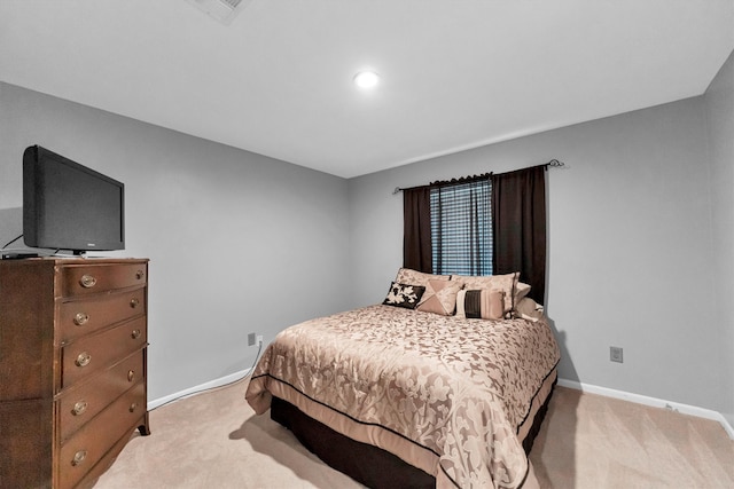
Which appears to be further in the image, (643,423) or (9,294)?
(643,423)

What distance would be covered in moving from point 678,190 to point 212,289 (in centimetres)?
400

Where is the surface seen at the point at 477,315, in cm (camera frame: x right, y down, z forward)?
(93, 60, 262)

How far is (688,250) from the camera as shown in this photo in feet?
7.64

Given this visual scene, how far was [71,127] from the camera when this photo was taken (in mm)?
2236

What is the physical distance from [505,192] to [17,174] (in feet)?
12.6

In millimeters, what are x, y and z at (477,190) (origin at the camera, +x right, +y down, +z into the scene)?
(1196, -582, 3359)

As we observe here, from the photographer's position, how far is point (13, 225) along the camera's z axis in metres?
1.99

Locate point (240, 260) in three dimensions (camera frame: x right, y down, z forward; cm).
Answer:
(-132, 17, 324)

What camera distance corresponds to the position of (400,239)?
3.99m

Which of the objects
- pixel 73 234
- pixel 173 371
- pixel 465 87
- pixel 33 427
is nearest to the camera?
pixel 33 427

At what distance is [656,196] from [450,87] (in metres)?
1.87

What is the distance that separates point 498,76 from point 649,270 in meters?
1.96

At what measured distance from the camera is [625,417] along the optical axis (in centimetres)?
226

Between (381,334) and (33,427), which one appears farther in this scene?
(381,334)

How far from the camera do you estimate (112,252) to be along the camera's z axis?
7.93ft

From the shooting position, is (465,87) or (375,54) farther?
(465,87)

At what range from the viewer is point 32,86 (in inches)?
80.4

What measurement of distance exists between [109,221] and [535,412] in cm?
298

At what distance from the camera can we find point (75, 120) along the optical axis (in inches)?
88.7

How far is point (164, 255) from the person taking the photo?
2.66 m

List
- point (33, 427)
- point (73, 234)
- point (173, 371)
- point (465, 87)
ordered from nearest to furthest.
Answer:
point (33, 427), point (73, 234), point (465, 87), point (173, 371)

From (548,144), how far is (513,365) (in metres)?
2.19
